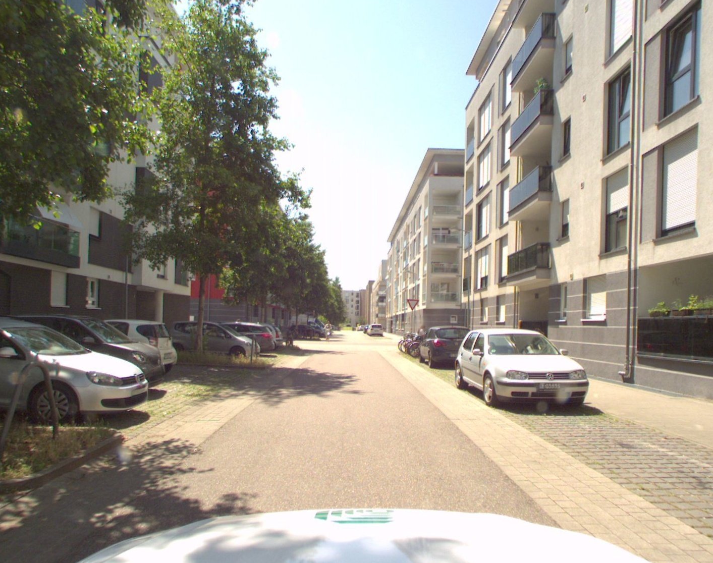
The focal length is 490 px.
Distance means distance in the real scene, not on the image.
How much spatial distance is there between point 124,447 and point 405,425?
3.76 meters

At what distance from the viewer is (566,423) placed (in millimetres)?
7268

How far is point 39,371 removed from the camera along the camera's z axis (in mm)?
6641

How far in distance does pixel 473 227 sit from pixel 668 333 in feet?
63.0

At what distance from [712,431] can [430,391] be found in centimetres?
519

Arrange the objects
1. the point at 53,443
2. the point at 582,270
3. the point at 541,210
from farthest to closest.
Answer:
1. the point at 541,210
2. the point at 582,270
3. the point at 53,443

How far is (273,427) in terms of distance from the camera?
270 inches

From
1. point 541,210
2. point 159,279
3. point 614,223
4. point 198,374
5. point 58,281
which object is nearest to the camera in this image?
point 198,374

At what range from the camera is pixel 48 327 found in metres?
8.07

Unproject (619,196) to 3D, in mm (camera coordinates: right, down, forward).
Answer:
(7425, -2304, 14270)

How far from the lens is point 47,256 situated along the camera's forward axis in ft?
53.8

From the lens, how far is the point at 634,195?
13181mm

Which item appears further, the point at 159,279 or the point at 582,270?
the point at 159,279

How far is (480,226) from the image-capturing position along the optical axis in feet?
97.9

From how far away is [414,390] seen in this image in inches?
428

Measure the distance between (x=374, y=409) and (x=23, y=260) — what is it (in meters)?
13.6

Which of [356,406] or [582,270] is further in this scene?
[582,270]

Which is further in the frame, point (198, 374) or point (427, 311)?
point (427, 311)

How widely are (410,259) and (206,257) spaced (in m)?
45.7

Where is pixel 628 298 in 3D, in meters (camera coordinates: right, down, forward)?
(7.12, 0.49, 12.97)

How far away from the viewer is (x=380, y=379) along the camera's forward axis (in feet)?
43.6

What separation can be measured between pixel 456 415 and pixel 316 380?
5.71m

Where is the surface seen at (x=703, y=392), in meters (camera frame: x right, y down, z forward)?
(7.18, 2.29, 10.13)
